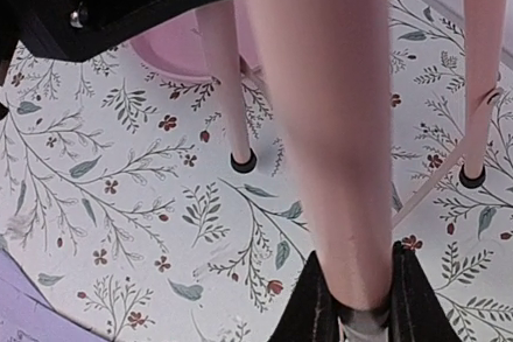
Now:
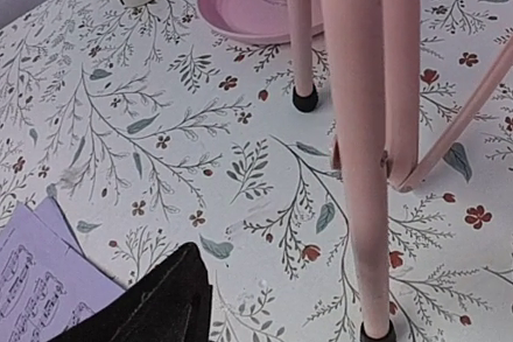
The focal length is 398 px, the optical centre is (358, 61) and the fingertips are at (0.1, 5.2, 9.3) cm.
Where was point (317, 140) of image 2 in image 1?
[263, 182]
